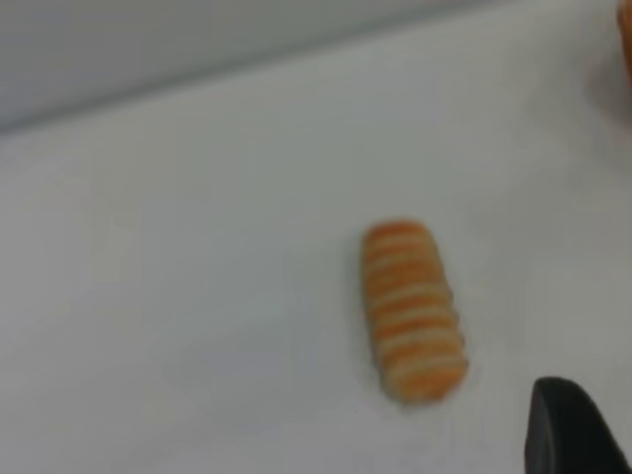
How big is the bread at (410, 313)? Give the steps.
Physical span ~ 14.2 cm
Endpoints: (386, 222), (433, 400)
Span in pixels = sqrt((433 - 386)**2 + (400 - 222)**2) = 184 px
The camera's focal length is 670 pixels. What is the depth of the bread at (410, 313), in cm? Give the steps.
Distance from the camera = focal length * physical span / span in pixels = 670 * 14.2 / 184 = 51.7 cm
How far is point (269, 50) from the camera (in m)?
0.711
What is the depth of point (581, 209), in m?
0.566
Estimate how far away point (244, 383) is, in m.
0.490
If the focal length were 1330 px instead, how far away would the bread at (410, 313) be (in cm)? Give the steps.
Distance from the camera = focal length * physical span / span in pixels = 1330 * 14.2 / 184 = 102.6 cm
